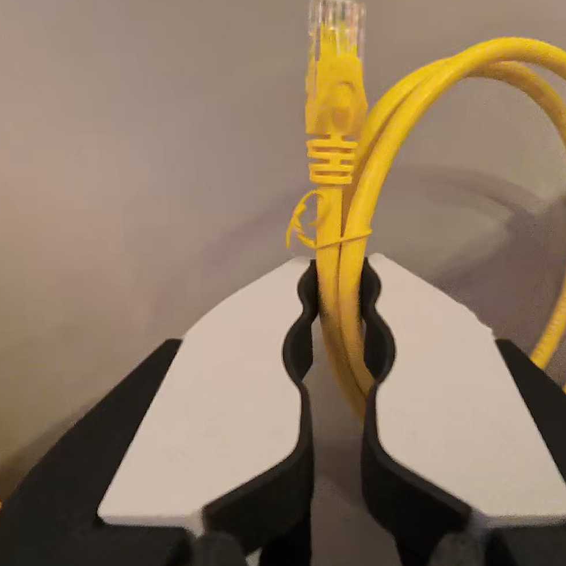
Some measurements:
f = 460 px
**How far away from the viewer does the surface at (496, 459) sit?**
6.5 cm

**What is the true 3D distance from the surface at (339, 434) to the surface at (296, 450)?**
11.0 cm

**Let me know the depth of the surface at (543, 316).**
17.5 cm

